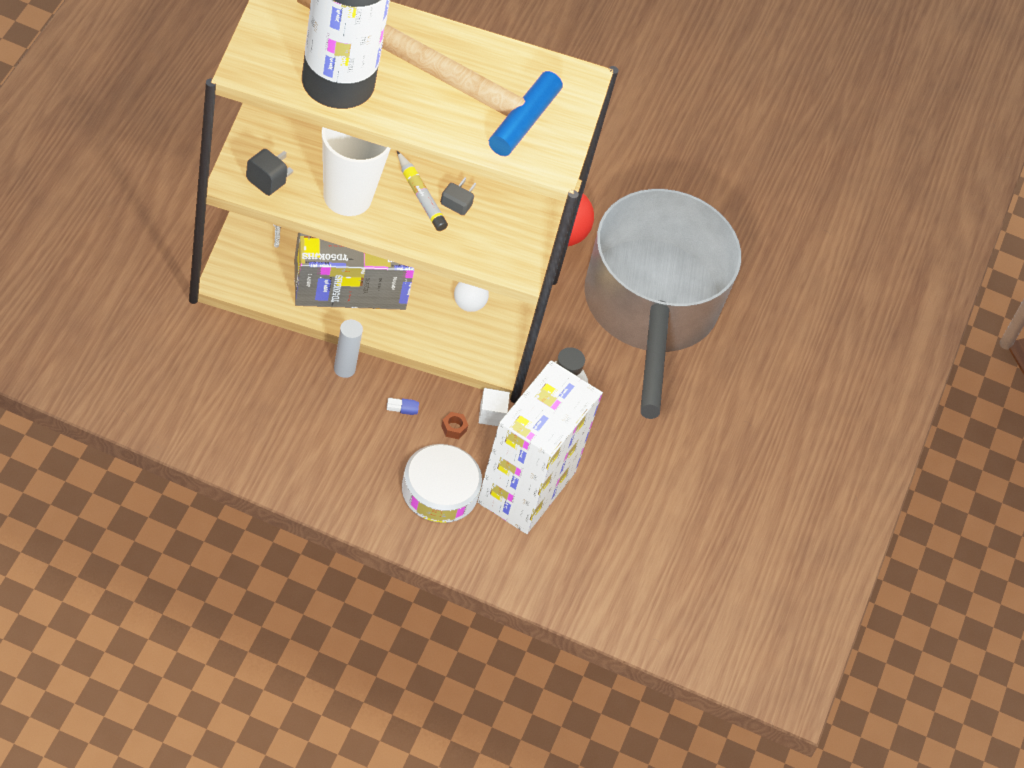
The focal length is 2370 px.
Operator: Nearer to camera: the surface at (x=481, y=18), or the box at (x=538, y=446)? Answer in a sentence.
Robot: It's the box at (x=538, y=446).
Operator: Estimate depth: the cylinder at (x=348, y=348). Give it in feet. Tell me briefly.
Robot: Maybe 8.7 feet.
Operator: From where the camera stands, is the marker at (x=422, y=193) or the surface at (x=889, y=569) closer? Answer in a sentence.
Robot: That's the marker at (x=422, y=193).
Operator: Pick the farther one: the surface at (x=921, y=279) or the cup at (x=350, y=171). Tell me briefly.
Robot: Farther: the surface at (x=921, y=279)
